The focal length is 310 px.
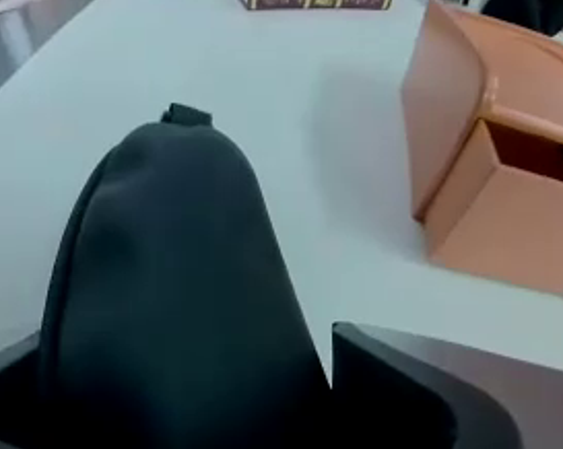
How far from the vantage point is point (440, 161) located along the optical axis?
147mm

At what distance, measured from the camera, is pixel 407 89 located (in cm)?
22.9

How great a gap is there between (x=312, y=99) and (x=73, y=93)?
20.9 centimetres

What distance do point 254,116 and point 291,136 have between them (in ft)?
0.112

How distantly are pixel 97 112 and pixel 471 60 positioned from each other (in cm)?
24.5

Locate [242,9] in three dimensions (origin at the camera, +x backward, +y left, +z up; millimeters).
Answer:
(-363, 43, 294)

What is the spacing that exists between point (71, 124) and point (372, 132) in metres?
0.225

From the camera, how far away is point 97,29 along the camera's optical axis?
31.0cm

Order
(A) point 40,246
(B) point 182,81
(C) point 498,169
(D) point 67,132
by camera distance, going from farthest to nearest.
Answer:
(B) point 182,81 → (D) point 67,132 → (A) point 40,246 → (C) point 498,169

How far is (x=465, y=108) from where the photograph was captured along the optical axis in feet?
0.415

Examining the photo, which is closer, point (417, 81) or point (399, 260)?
point (399, 260)

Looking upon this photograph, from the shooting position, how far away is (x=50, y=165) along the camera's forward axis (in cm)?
16.6

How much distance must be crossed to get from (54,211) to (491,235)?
21.6cm

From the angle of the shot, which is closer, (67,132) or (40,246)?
(40,246)

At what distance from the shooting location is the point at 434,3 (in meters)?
0.176

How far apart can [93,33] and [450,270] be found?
0.437 meters

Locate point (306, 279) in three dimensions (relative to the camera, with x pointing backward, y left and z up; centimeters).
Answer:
(-14.5, -1.1, -2.5)

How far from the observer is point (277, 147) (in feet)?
0.645

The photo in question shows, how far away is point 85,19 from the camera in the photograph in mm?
334

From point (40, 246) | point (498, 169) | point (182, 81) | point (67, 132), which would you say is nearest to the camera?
point (498, 169)

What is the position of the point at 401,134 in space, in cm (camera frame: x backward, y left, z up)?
(-21.7, -8.7, 6.1)

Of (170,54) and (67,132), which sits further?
(170,54)

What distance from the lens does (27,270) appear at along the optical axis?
125 millimetres
